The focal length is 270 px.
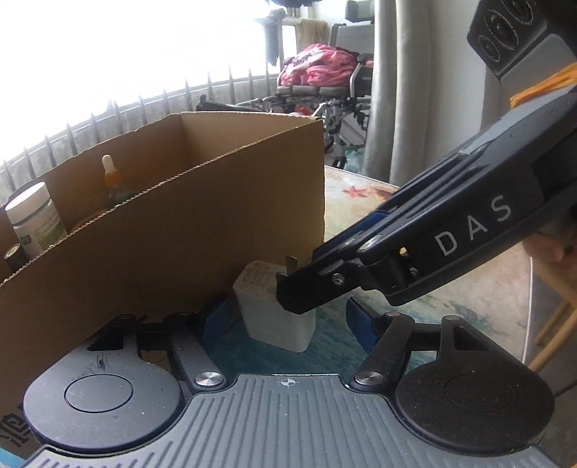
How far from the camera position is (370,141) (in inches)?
44.48

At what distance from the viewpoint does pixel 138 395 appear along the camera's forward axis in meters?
0.048

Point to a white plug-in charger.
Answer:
(278, 313)

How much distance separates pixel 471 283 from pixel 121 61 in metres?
1.793

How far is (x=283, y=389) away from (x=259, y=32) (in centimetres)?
210.8

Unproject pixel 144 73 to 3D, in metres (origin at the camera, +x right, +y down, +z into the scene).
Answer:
(-0.885, -0.967, 1.218)

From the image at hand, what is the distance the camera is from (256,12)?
1445 millimetres

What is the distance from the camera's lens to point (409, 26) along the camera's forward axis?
72.6 centimetres

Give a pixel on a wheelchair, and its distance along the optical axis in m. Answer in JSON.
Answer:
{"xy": [361, 80], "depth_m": 1.089}

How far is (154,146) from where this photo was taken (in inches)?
10.31

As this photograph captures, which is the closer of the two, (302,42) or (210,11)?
(210,11)

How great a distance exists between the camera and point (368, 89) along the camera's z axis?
3.666 ft

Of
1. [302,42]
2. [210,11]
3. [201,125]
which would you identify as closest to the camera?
[201,125]

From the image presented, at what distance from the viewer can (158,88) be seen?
1325 mm

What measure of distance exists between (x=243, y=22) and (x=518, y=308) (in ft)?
6.653

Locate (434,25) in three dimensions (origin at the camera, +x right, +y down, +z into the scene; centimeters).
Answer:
(57.5, -84.9, 72.1)

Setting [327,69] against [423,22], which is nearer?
[423,22]

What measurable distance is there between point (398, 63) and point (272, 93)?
1202 millimetres

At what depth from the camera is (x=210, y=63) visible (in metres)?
1.444
